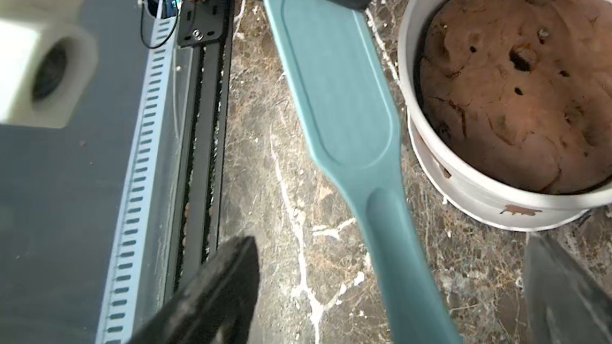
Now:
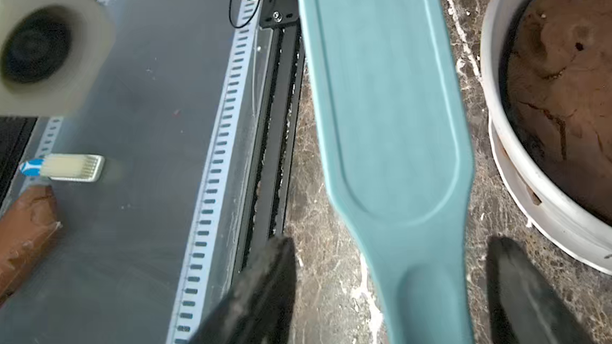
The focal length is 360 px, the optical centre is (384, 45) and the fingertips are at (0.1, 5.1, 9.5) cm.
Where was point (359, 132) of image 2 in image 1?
[327, 116]
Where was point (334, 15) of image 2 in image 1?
[300, 41]
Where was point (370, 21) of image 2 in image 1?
[325, 44]
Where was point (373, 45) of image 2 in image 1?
[329, 59]
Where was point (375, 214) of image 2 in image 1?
[344, 164]
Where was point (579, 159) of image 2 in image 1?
[476, 137]
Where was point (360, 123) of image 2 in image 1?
[330, 112]
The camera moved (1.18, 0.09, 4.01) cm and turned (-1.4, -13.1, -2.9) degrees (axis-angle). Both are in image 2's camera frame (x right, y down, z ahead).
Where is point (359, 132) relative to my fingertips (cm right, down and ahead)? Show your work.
Same point in image 1: (327, 116)
Lens distortion: small
Without the rotation = (327, 116) rotated by (1.4, 13.1, 2.9) degrees = (407, 105)
Shift in x = 407 - 359 = 48 px
Pixels from centre = 407 - 384 = 23 px
Depth = (focal length * move right - pixels from centre * move ahead) / shift = (360 * 1.18 - 23 * 4.01) / 48 = (424.8 - 92.23) / 48 = 332.57 / 48 = 6.9 cm
Right of the camera = (x - centre x) * depth / focal length = (359 - 384) * 6.9 / 360 = -0.5 cm
Down from the camera = (y - centre y) * depth / focal length = (132 - 45) * 6.9 / 360 = 1.7 cm
From the fingertips = (right, down, depth) - fingertips = (-0.5, 1.7, 6.9) - (0.1, 5.1, 9.5) = (-0.6, -3.4, -2.6) cm
Between the fingers? no
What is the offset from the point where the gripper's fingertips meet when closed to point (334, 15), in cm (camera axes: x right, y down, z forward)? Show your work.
Same point in image 1: (300, 41)
Lens distortion: small
Without the rotation = (300, 41) rotated by (1.4, 13.1, 2.9) degrees = (384, 30)
Shift in x = 384 - 334 = 50 px
Pixels from centre = 384 - 384 = 0 px
Depth = (focal length * move right - pixels from centre * move ahead) / shift = (360 * 1.18 - 0 * 4.01) / 50 = (424.8 - 0) / 50 = 424.8 / 50 = 8.5 cm
Right of the camera = (x - centre x) * depth / focal length = (334 - 384) * 8.5 / 360 = -1.2 cm
Down from the camera = (y - centre y) * depth / focal length = (15 - 45) * 8.5 / 360 = -0.7 cm
From the fingertips = (right, down, depth) - fingertips = (-1.2, -0.7, 8.5) - (0.1, 5.1, 9.5) = (-1.3, -5.8, -1.0) cm
Between the fingers? no
